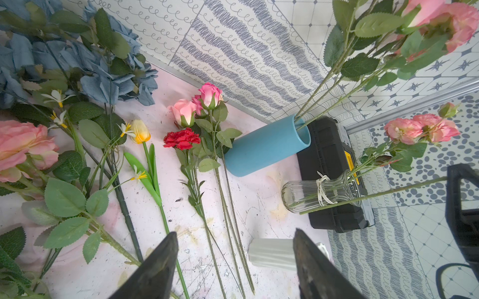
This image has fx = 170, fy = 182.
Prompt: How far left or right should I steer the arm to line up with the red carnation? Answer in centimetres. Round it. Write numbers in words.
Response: eleven centimetres left

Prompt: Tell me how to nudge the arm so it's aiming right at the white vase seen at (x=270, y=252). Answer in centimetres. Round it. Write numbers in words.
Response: eight centimetres right, twenty-nine centimetres down

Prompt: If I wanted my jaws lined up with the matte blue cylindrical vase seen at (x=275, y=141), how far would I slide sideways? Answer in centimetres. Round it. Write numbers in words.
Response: eight centimetres right

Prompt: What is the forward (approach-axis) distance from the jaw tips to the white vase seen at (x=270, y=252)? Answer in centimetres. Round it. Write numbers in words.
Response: seventeen centimetres

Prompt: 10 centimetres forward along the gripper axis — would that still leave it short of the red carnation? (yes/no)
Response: yes

